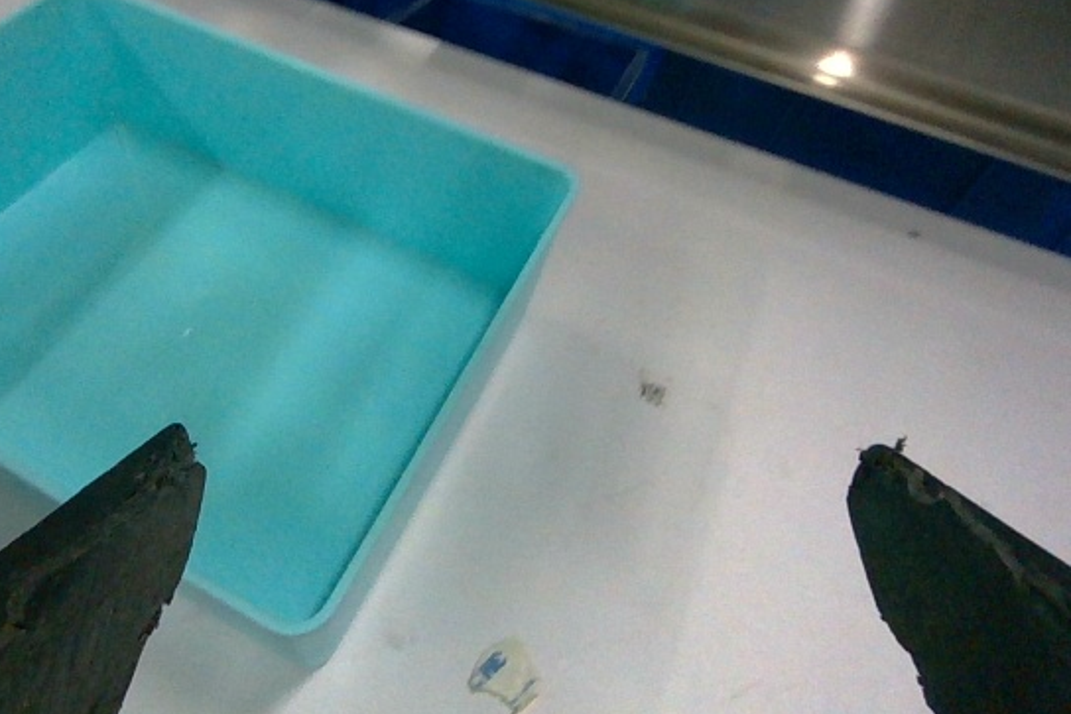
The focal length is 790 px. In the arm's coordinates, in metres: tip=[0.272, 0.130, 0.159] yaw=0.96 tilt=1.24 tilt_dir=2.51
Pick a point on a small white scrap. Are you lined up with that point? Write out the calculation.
Small white scrap: pixel (501, 677)
Where the gripper would land if it went straight down: below the image
Gap right in the image ~ 0.026 m
Gap up in the image ~ 0.036 m
Image right, in the arm's axes = (cos(yaw), sin(yaw)) = (cos(0.96), sin(0.96)) = (0.574, 0.819)
Image up, in the arm's axes = (-sin(yaw), cos(yaw)) = (-0.819, 0.574)
Move = gap right * image right + gap up * image up = 0.026 * (0.574, 0.819) + 0.036 * (-0.819, 0.574) = (-0.015, 0.042) m
Target = tip + move = (0.272, 0.130) + (-0.015, 0.042) = (0.257, 0.172) m
Distance to move = sqrt((-0.015)**2 + 0.042**2) = 0.045 m
Lined up (within 0.02 m)? 0.045 >= 0.02, so no
